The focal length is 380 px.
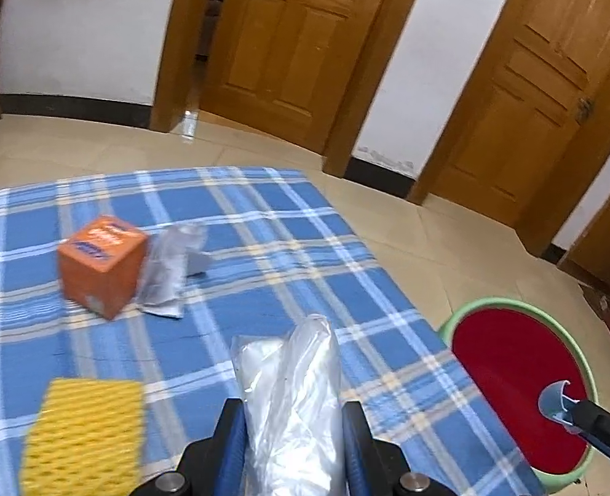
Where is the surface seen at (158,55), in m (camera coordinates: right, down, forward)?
(-0.656, -0.923, 1.506)

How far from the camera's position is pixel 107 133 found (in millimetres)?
1597

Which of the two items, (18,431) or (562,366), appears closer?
(18,431)

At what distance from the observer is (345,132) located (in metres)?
1.730

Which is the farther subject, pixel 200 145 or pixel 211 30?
pixel 211 30

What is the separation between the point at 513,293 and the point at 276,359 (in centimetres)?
177.7

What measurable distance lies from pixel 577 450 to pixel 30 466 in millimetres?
503

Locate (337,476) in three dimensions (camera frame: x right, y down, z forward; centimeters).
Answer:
(0.9, 6.0, 8.7)

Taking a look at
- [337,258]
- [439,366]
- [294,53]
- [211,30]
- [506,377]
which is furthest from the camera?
[211,30]

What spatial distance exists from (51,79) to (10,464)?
2.073 metres

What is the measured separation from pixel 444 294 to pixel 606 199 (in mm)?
1428

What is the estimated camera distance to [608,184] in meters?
1.680

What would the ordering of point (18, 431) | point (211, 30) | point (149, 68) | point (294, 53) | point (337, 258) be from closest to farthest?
point (18, 431) → point (337, 258) → point (149, 68) → point (294, 53) → point (211, 30)

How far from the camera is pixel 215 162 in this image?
5.285ft

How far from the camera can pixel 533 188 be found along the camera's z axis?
2.030m

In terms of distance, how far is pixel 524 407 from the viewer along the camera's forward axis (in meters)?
0.450

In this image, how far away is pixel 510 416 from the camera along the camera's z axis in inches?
18.06

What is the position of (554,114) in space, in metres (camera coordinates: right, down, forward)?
(1.404, -0.831, 1.727)

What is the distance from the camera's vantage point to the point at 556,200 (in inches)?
74.77

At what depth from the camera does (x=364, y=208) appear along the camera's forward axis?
1676 mm

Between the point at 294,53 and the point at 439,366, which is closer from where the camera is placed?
the point at 439,366

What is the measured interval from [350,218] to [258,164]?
495mm

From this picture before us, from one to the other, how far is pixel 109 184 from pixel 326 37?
1.680 meters
